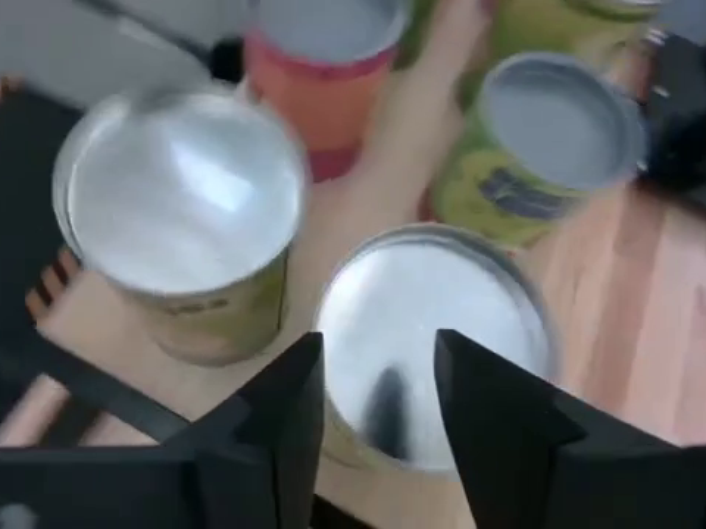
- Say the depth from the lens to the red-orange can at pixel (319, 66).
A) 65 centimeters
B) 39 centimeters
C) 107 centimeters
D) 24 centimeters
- D
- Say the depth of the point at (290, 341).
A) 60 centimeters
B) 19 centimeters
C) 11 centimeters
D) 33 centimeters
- D
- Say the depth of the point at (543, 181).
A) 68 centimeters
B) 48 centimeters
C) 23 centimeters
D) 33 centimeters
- C
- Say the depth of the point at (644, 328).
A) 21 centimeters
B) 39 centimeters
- B
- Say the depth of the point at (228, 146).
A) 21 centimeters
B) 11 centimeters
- A
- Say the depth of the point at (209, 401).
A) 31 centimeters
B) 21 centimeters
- A
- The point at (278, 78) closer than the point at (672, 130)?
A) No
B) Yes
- B
